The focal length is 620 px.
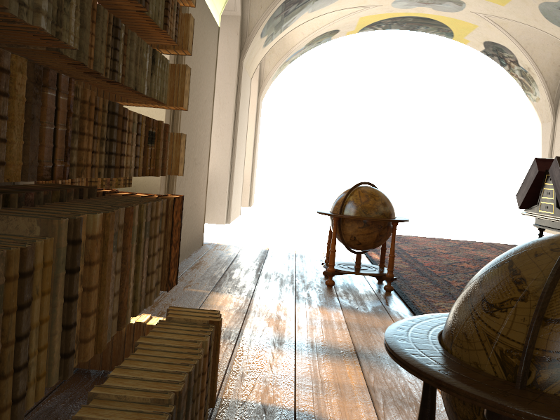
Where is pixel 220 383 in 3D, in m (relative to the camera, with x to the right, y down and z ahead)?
(-0.42, 1.20, 4.29)

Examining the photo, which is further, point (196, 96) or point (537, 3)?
point (537, 3)

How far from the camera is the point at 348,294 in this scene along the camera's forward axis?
791 centimetres

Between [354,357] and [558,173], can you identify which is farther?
[558,173]

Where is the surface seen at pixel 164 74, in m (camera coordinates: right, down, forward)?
(-0.66, -0.77, 3.52)

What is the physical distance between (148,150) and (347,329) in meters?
3.59

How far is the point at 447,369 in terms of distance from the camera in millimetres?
1760

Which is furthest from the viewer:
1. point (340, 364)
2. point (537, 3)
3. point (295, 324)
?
point (537, 3)

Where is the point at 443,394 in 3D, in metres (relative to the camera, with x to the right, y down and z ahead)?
(0.52, 0.59, 2.01)

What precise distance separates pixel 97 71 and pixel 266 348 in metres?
3.34

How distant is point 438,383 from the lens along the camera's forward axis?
66.4 inches

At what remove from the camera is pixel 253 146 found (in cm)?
2378

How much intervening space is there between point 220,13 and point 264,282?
17.8 ft

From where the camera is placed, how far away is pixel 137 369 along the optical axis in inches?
108

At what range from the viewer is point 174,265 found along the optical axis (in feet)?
12.8

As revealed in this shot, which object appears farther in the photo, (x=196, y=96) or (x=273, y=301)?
(x=196, y=96)

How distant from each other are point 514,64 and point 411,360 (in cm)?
2441

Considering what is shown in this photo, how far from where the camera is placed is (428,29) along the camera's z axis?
961 inches

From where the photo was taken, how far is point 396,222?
27.0 ft

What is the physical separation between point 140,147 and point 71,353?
1.10 metres

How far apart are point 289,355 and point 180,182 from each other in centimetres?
425

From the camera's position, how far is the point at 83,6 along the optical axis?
2.20m

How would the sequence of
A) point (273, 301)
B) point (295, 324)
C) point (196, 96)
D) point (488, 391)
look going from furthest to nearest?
point (196, 96)
point (273, 301)
point (295, 324)
point (488, 391)
